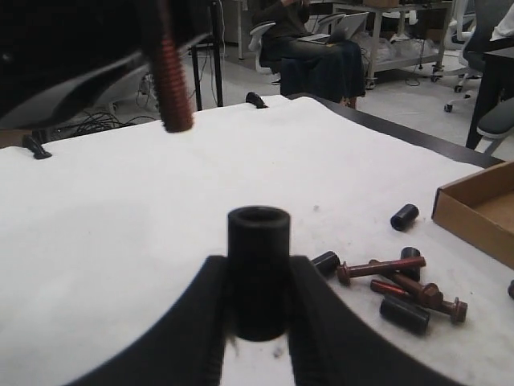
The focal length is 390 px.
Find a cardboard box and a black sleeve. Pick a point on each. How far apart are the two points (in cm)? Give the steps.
Cardboard box: at (474, 226), depth ~ 38.8 cm
Black sleeve: at (257, 269), depth ~ 10.4 cm
Gap in the image plane ~ 21.4 cm
Depth gap = 38.8 - 10.4 = 28.4 cm
Distance = sqrt(gap in the image plane**2 + depth gap**2) = sqrt(21.4**2 + 28.4**2) = 35.6 cm
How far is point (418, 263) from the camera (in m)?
0.336
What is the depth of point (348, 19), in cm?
251.8
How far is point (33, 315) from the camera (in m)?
0.319
